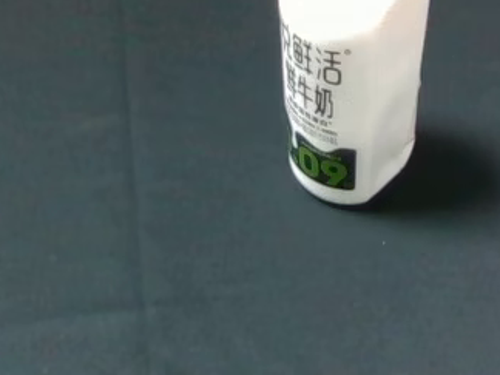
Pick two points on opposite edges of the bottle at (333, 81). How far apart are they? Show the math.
Real span ≈ 5.4 cm
Endpoints: (283, 81), (418, 81)
Span in the image = 418 - 283 = 135 px
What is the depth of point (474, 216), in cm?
42.2
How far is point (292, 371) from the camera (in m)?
0.39
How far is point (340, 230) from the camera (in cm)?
42.1
